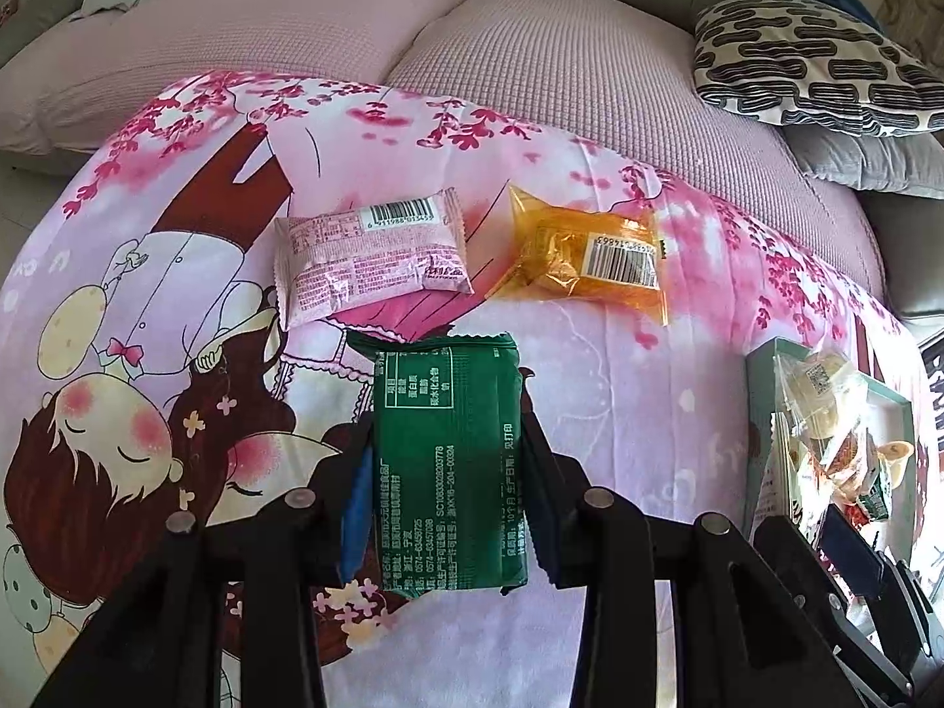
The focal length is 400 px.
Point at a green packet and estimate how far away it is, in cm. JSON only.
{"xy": [450, 460], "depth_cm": 9.7}
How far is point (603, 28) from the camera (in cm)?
41.6
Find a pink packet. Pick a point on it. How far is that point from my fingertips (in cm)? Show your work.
Where the fingertips would meet: at (443, 426), depth ~ 13.1 cm
Pink packet: at (374, 267), depth ~ 18.9 cm
Forward = object depth - fingertip depth = 18.9 - 13.1 = 5.8 cm
Right of the fingertips ~ -3.3 cm
Down from the fingertips ~ -6.1 cm
Distance = sqrt(forward**2 + right**2 + down**2) = sqrt(5.8**2 + (-3.3)**2 + (-6.1)**2) = 9.0 cm
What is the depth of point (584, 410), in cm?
19.6
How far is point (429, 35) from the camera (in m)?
0.398
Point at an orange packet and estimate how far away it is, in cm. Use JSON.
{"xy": [584, 263], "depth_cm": 19.7}
